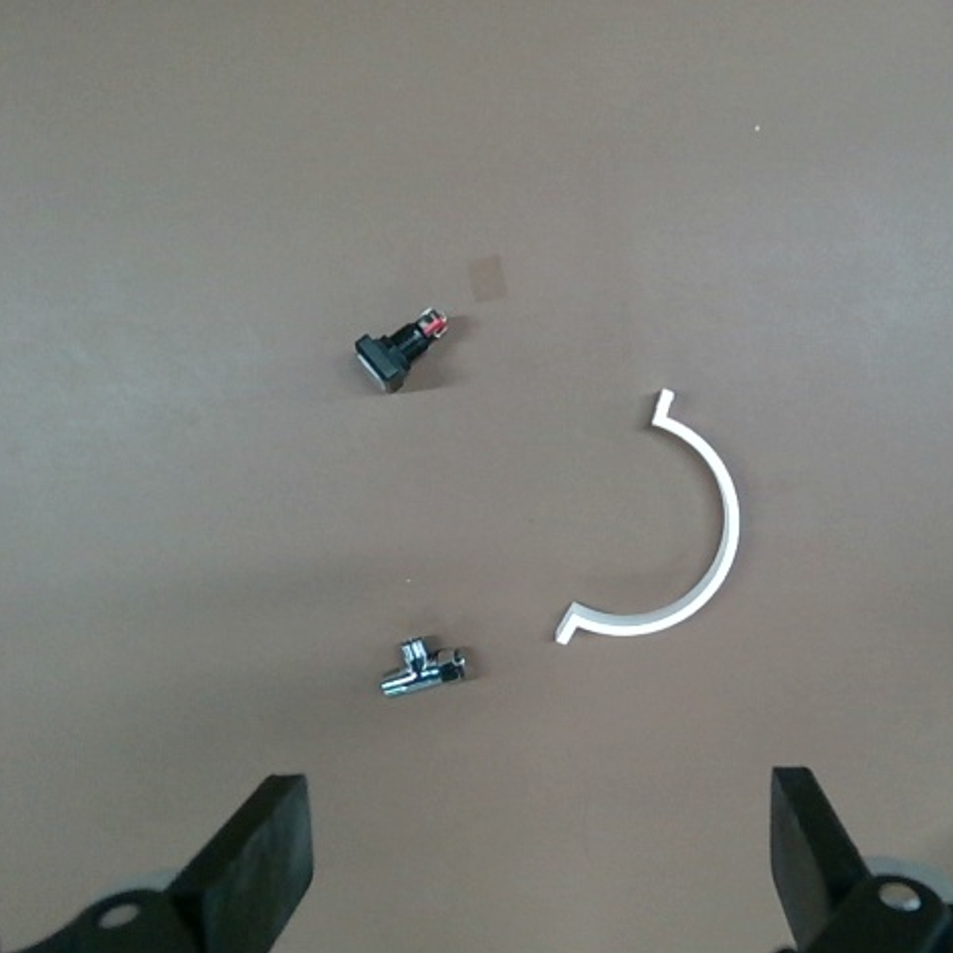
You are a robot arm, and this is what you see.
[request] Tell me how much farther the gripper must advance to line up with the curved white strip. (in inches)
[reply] About 15.4 in
